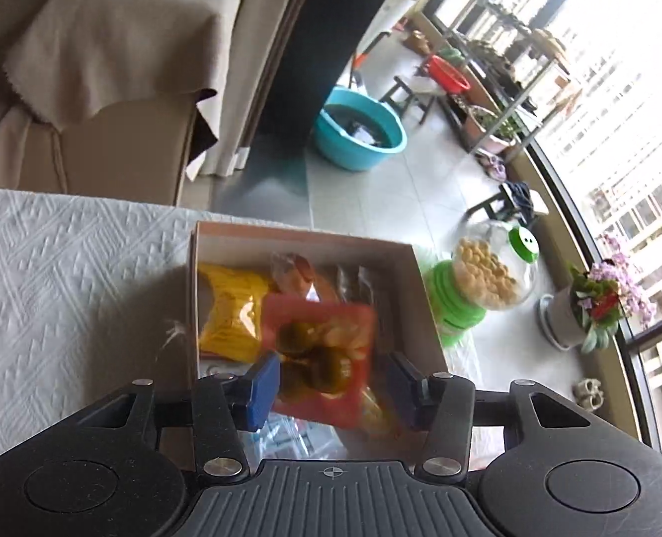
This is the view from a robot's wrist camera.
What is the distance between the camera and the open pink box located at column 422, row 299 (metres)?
0.326 m
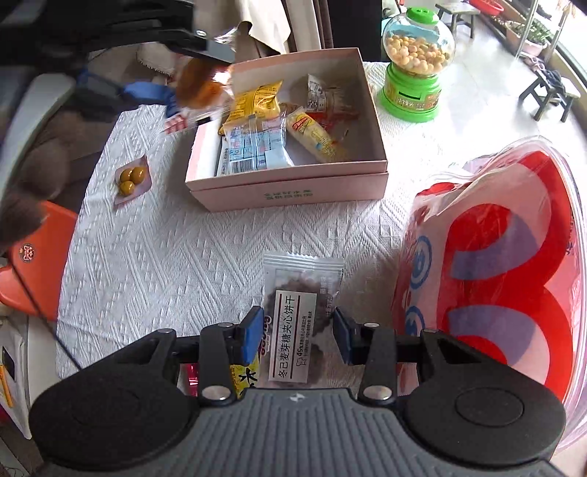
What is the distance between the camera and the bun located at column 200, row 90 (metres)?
0.183 m
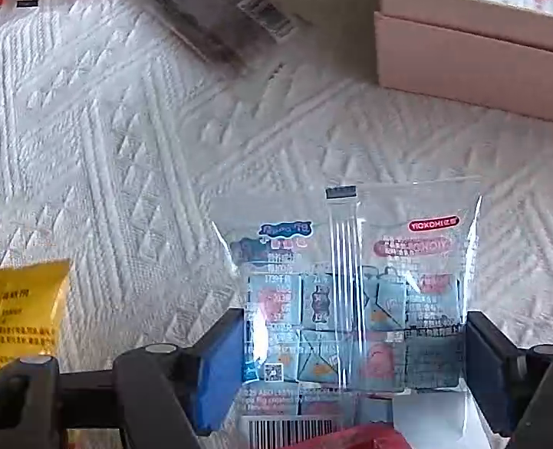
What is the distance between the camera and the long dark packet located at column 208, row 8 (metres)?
0.261 m
